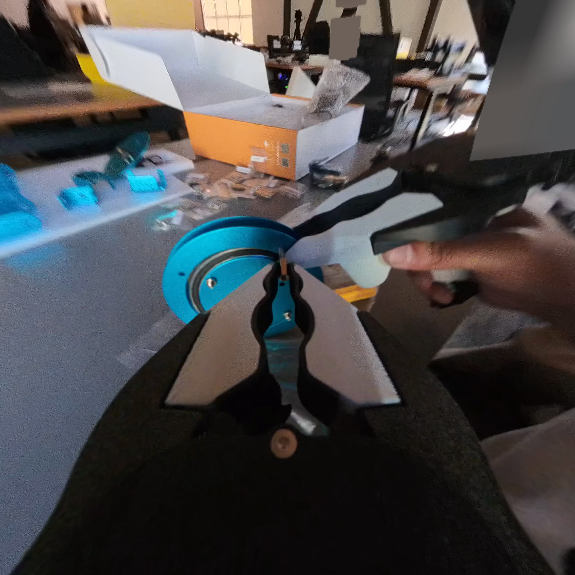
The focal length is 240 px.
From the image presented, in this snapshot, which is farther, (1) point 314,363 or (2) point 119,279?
(2) point 119,279

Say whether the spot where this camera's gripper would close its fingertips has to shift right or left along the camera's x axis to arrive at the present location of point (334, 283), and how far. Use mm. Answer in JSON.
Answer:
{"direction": "right", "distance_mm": 54}

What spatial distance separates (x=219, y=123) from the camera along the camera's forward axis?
483mm

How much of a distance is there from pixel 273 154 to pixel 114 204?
28.7 cm

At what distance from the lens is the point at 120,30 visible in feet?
1.950

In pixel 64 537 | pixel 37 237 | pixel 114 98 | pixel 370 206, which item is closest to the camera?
pixel 64 537

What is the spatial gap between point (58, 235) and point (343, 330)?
1.395ft

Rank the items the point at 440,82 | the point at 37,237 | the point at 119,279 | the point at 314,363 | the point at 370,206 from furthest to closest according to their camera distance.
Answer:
the point at 440,82
the point at 37,237
the point at 119,279
the point at 370,206
the point at 314,363

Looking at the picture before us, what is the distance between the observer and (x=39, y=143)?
94.3cm

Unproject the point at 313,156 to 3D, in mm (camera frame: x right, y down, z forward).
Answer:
(54, -274, 504)

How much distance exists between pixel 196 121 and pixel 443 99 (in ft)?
14.439

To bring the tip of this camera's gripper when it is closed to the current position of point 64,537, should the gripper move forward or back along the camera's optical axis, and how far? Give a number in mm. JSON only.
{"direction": "back", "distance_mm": 110}

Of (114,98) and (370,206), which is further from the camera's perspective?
(114,98)

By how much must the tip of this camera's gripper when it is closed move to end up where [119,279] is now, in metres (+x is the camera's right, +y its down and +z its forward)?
(-0.193, 0.005, 0.124)

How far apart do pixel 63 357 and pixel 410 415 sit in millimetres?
275

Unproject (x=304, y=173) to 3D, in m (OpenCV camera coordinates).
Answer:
(0.035, -0.235, 0.497)

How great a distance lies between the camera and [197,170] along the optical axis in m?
0.500

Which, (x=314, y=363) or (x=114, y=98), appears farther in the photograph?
(x=114, y=98)

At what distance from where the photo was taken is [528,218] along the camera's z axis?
0.478ft

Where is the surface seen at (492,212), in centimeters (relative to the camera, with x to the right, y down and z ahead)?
(10.0, -3.7, 11.8)

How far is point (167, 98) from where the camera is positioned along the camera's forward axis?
0.523m

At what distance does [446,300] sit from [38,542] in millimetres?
229

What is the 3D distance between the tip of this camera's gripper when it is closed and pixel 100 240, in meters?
0.313

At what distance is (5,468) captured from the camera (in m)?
0.158

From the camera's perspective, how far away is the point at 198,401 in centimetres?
6.4

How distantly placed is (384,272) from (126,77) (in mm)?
747

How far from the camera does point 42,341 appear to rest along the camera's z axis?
0.221m
